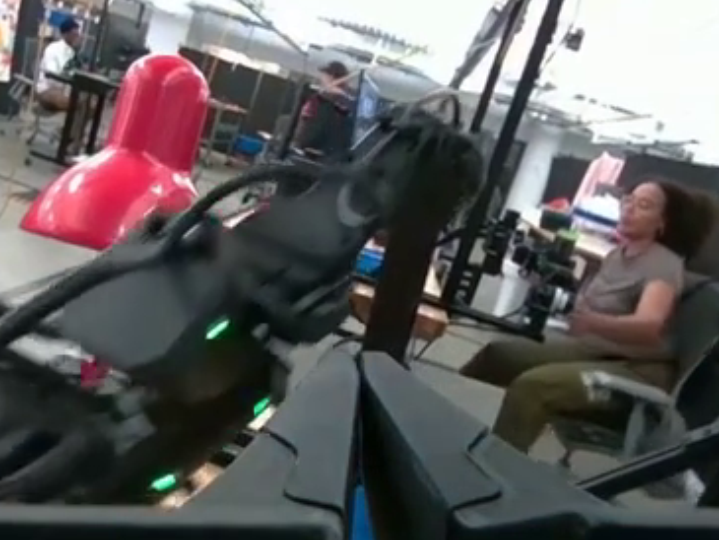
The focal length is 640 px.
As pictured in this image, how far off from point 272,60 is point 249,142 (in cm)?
70.1

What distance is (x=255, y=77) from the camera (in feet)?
16.535

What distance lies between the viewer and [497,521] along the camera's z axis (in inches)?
2.18

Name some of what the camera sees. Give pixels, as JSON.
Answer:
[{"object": "person", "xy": [617, 310]}]

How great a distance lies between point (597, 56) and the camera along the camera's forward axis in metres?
4.613

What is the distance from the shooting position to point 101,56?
5113 mm

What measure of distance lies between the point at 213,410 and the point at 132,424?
0.038m

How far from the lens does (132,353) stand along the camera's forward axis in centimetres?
23.9

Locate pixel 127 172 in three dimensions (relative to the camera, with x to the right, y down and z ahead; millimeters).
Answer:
(-139, -58, 370)

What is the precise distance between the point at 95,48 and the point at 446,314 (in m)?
4.517

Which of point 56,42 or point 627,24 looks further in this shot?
point 56,42

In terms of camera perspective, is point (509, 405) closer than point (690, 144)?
Yes

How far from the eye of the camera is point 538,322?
1.892 metres

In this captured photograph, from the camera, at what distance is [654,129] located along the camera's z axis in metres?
4.717

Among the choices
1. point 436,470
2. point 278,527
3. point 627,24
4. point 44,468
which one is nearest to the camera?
point 278,527

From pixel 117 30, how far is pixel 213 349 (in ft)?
18.203

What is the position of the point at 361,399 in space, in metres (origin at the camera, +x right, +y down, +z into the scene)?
(0.000, 0.018, 0.088)

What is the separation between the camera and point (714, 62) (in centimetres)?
441.3
